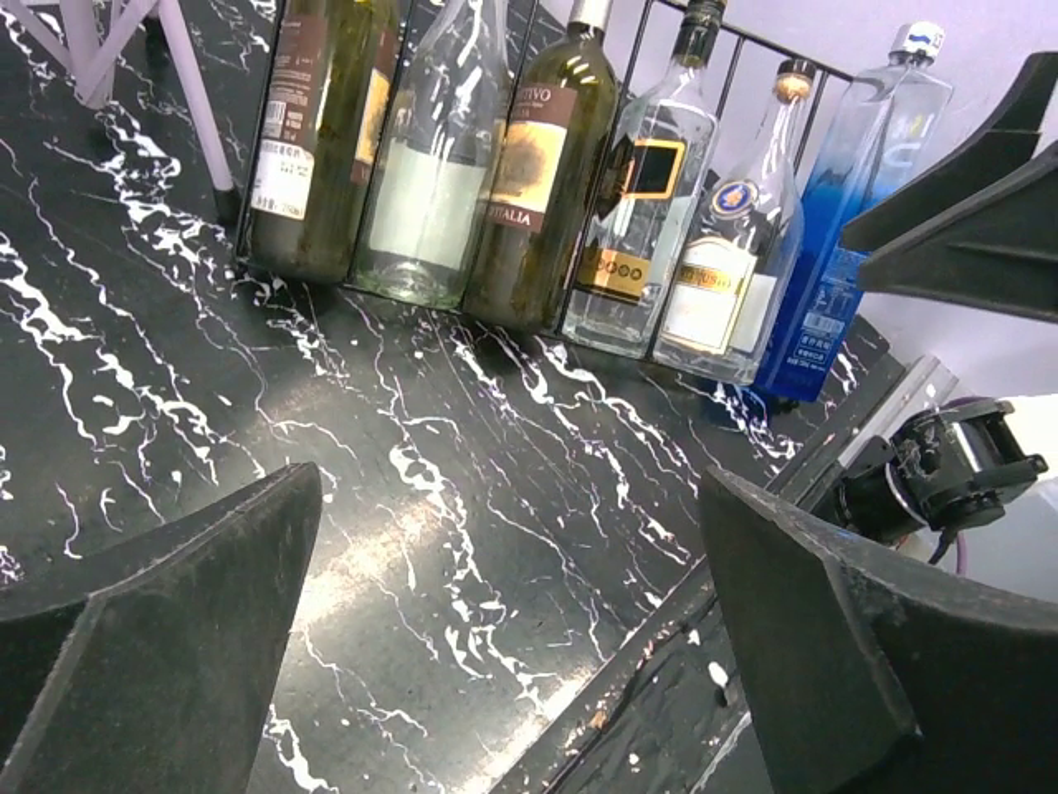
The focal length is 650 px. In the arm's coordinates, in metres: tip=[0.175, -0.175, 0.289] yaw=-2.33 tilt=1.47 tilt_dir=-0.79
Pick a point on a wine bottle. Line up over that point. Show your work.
Wine bottle: pixel (564, 108)
Where the gripper would land: (334, 689)
Gap right in the image ≈ 0.076 m
Gap up in the image ≈ 0.355 m
Image right, in the arm's axes = (cos(yaw), sin(yaw)) = (cos(-2.33), sin(-2.33)) = (-0.688, -0.725)
Image up, in the arm's axes = (-sin(yaw), cos(yaw)) = (0.725, -0.688)
Move = gap right × image right + gap up × image up = 0.076 × (-0.688, -0.725) + 0.355 × (0.725, -0.688) = (0.205, -0.299) m
Target = tip + move = (0.175, -0.175) + (0.205, -0.299) = (0.380, -0.474) m
Length of the move = √(0.205² + (-0.299)²) = 0.363 m
Lined up already (within 0.02 m)? 0.363 ≥ 0.02, so no
